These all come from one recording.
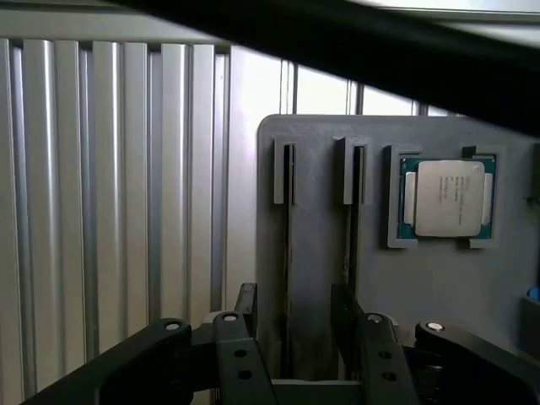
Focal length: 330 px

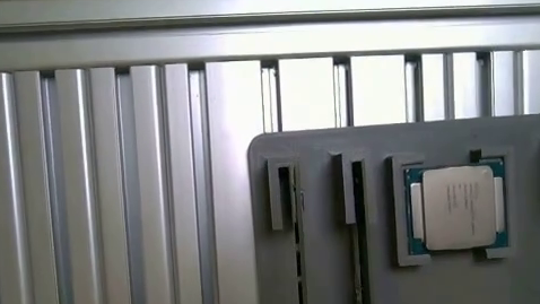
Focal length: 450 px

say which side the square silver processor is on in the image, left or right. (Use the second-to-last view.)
right
